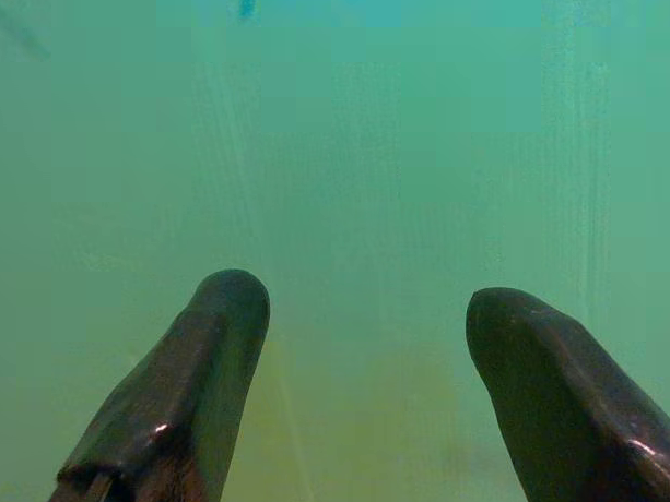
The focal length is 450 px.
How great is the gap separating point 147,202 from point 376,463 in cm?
14.9

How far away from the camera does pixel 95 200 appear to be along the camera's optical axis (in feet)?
0.520

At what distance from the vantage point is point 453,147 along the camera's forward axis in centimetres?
16.2

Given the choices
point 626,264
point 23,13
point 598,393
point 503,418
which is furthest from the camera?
point 626,264

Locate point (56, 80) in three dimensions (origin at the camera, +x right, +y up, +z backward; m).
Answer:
(-0.092, 0.056, -0.145)

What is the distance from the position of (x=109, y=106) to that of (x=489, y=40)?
0.130 meters

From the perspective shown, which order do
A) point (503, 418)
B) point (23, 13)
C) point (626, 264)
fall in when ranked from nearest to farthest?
point (503, 418)
point (23, 13)
point (626, 264)

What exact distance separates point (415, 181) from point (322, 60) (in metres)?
0.053

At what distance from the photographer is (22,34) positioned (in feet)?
0.460

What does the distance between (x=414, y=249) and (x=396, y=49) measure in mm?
72

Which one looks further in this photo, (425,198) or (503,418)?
(425,198)

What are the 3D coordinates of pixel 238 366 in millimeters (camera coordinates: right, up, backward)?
(-17, -21, -80)

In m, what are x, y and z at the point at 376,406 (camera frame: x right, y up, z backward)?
(0.018, -0.066, -0.189)

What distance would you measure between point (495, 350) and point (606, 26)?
0.130 m

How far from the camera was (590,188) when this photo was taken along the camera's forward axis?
16.9cm

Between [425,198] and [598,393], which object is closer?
[598,393]

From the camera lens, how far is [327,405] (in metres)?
0.187

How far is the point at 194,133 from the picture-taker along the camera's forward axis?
0.154 meters

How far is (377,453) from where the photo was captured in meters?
0.198

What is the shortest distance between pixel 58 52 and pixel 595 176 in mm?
193

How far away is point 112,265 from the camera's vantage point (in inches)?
6.54

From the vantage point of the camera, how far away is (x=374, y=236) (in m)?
0.170

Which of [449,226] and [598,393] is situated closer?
[598,393]
